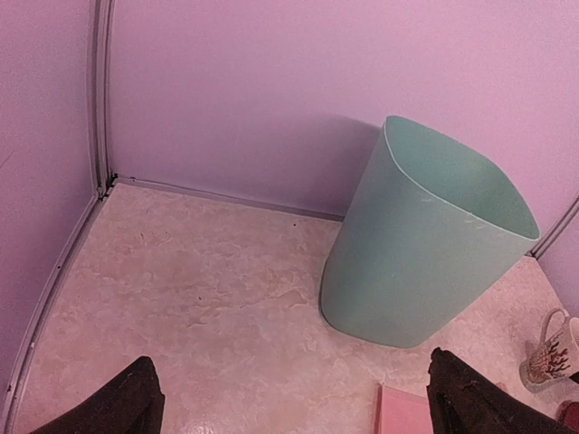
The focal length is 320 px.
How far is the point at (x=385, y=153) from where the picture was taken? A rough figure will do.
0.31 metres
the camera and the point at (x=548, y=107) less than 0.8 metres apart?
yes
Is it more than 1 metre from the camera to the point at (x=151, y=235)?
no
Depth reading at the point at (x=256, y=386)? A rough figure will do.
0.35 metres
